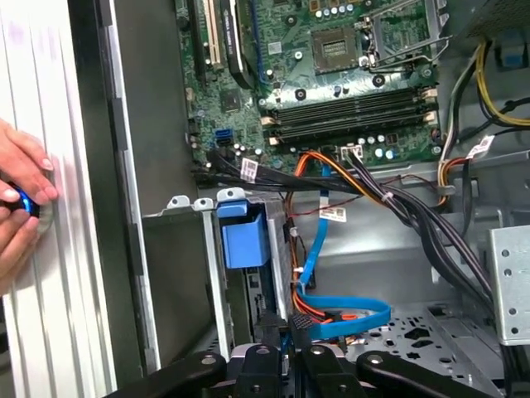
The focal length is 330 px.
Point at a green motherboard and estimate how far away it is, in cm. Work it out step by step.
Pixel: (311, 87)
Opposite edges: (185, 86), (435, 86)
Size in the image = 435 - 185 = 250 px
Physical size: about 24.5 cm
Distance = focal length * physical size / size in the image = 330 * 24.5 / 250 = 32.3 cm
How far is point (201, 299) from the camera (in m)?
0.327
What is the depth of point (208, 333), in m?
0.309
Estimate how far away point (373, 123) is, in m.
0.296
